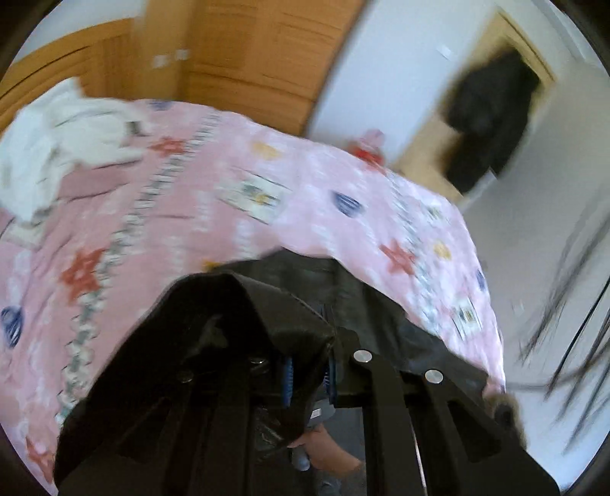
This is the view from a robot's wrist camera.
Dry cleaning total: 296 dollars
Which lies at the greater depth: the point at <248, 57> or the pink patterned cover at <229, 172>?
point at <248, 57>
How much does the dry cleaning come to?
The dry cleaning comes to 296 dollars.
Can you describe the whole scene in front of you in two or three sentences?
I'm looking at a bed with a pink cover decorated with starfish and shells, and a dark jacket is spread out near my gripper. A crumpled white cloth lies on the left side of the bed, with light wooden furniture behind it. Another dark garment hangs near the wall in the upper right.
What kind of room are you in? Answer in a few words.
A bedroom
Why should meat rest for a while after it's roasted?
Resting lets the juices settle back through the meat, so less runs out when you carve it.
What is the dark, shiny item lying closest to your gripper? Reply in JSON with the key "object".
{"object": "jacket"}
